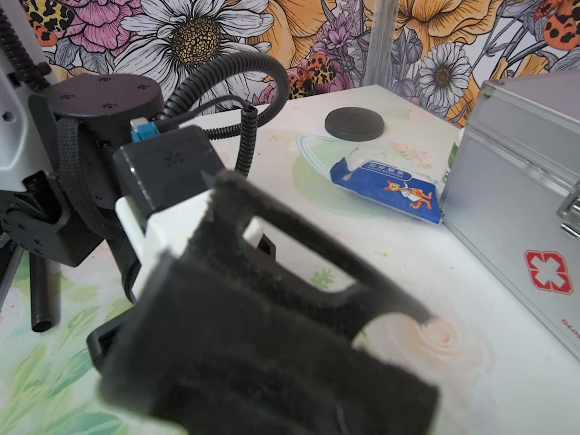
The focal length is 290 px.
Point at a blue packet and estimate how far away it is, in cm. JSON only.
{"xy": [385, 184], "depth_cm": 37.6}
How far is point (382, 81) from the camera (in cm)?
77.2
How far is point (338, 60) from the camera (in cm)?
72.7
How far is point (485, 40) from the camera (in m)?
0.51
